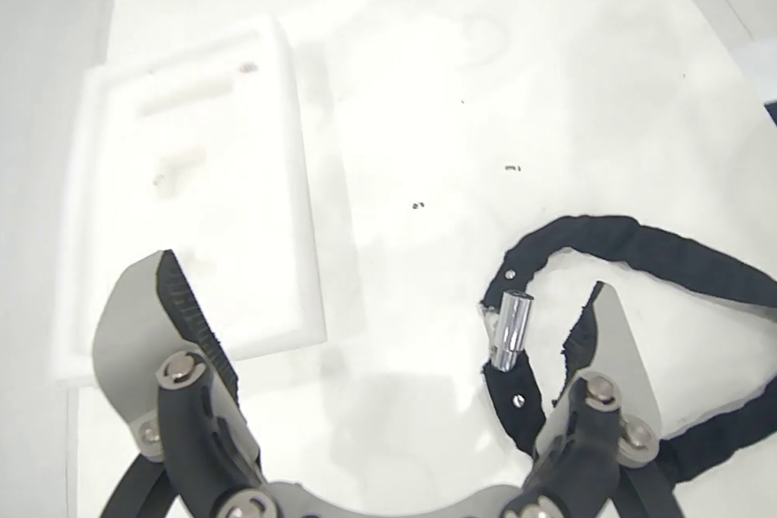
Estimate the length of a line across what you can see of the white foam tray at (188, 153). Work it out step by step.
Physical size ~ 20.7 cm
Edges: (65, 213), (307, 184)
Size in pixels = sqrt((307 - 65)**2 + (213 - 184)**2) = 244 px
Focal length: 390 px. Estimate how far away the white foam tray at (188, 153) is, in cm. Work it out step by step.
Distance from the camera = focal length * physical size / size in pixels = 390 * 20.7 / 244 = 33.1 cm
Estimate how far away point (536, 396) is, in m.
0.235
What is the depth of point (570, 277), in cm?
27.1
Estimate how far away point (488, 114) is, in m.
0.324
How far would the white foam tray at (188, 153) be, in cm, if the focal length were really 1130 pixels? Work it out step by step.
Distance from the camera = focal length * physical size / size in pixels = 1130 * 20.7 / 244 = 95.9 cm
